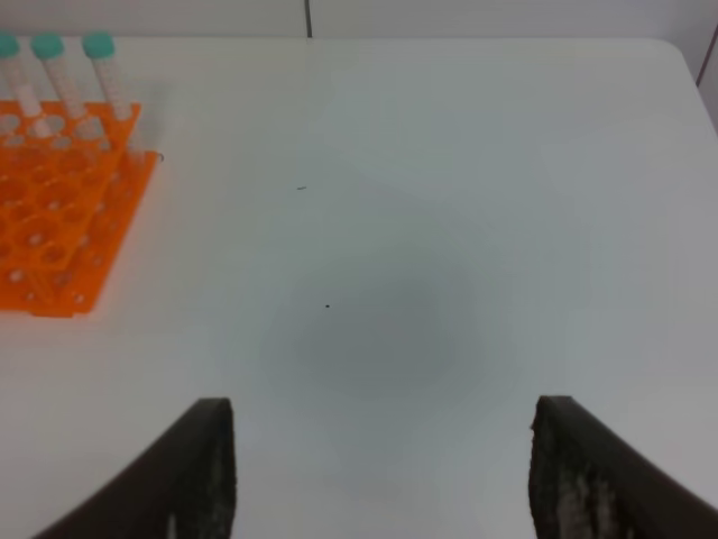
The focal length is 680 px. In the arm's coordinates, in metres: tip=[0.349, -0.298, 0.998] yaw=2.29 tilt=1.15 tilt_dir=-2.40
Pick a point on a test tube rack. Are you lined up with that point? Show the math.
Test tube rack: at (71, 190)
Spot straight below the gripper: below the picture
Gap right in the picture ~ -0.193 m
Gap up in the picture ~ 0.297 m
Picture right, in the arm's axes = (cos(yaw), sin(yaw)) = (cos(2.29), sin(2.29)) = (-0.659, 0.752)
Picture up, in the arm's axes = (-sin(yaw), cos(yaw)) = (-0.752, -0.659)
Move = gap right * picture right + gap up * picture up = -0.193 * (-0.659, 0.752) + 0.297 * (-0.752, -0.659) = (-0.096, -0.341) m
Target = tip + move = (0.349, -0.298) + (-0.096, -0.341) = (0.253, -0.639) m
Length of the move = sqrt((-0.096)**2 + (-0.341)**2) = 0.354 m
Lined up (within 0.02 m)? 0.354 >= 0.02, so no
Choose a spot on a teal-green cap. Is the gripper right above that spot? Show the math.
Teal-green cap: at (98, 45)
Spot straight below the gripper: below the picture
Gap right in the picture ~ -0.178 m
Gap up in the picture ~ 0.380 m
Picture right, in the arm's axes = (cos(yaw), sin(yaw)) = (cos(2.29), sin(2.29)) = (-0.659, 0.752)
Picture up, in the arm's axes = (-sin(yaw), cos(yaw)) = (-0.752, -0.659)
Move = gap right * picture right + gap up * picture up = -0.178 * (-0.659, 0.752) + 0.380 * (-0.752, -0.659) = (-0.168, -0.384) m
Target = tip + move = (0.349, -0.298) + (-0.168, -0.384) = (0.181, -0.682) m
Length of the move = sqrt((-0.168)**2 + (-0.384)**2) = 0.419 m
Lined up (within 0.02 m)? 0.419 >= 0.02, so no
